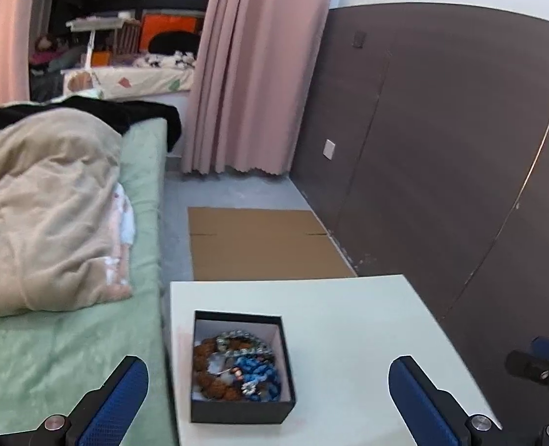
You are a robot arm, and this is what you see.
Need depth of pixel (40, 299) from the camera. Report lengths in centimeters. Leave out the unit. 29.9
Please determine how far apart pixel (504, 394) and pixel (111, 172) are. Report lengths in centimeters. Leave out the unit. 117.9
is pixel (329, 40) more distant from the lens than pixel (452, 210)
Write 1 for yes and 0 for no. 1
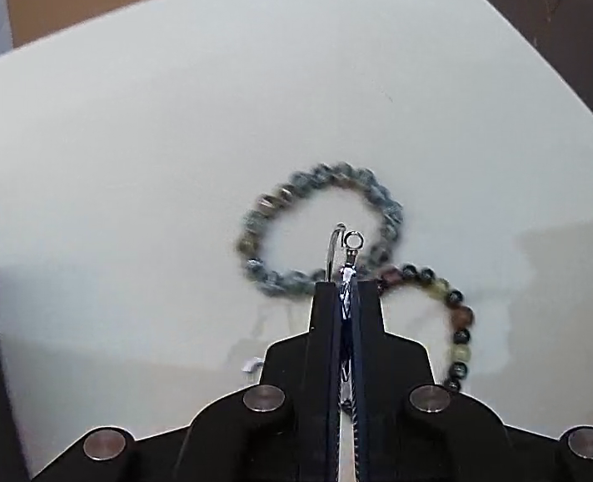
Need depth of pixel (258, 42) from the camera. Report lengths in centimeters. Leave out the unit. 26.1
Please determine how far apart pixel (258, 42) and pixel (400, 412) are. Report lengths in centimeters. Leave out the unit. 22.7
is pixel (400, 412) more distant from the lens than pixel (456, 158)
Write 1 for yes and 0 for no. 0
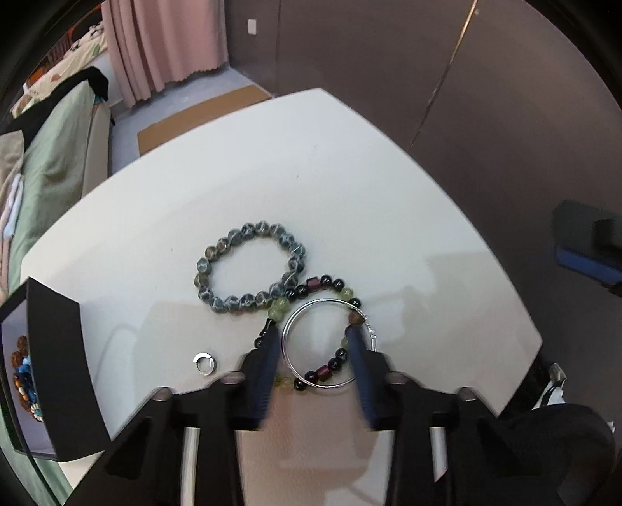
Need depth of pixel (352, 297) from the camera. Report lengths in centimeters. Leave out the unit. 14.2
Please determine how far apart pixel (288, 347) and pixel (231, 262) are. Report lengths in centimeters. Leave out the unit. 6.5
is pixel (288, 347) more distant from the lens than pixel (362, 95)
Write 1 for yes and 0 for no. 0
